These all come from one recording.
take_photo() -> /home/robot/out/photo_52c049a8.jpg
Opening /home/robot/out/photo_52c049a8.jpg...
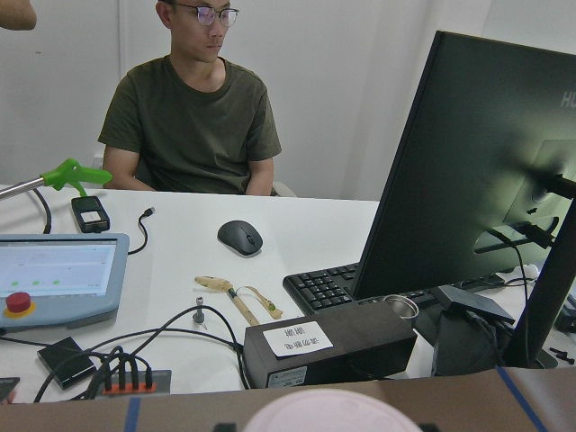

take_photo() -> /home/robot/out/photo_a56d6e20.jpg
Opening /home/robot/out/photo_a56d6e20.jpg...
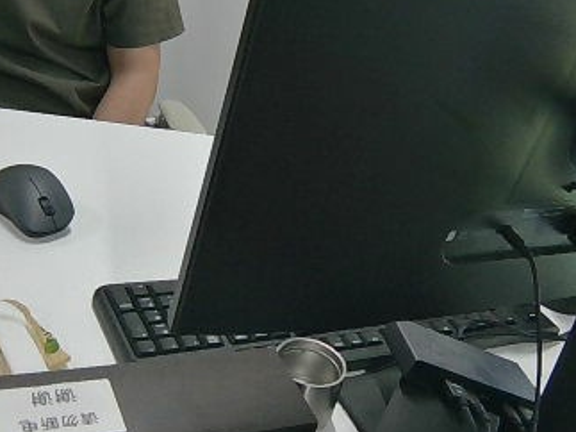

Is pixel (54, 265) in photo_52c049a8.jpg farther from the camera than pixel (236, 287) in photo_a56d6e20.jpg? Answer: Yes.
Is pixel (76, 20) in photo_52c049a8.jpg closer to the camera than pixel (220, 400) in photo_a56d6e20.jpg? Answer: No.
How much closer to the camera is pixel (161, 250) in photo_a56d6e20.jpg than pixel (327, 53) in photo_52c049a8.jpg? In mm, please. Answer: 1361 millimetres.
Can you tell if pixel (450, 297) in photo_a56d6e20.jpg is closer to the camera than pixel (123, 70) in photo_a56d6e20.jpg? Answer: Yes.
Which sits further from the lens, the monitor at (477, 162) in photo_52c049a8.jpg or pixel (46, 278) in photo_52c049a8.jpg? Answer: Pixel (46, 278) in photo_52c049a8.jpg.
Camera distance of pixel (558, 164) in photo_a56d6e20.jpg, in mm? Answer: 543 millimetres.
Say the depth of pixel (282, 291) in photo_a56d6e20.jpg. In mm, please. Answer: 511 millimetres.
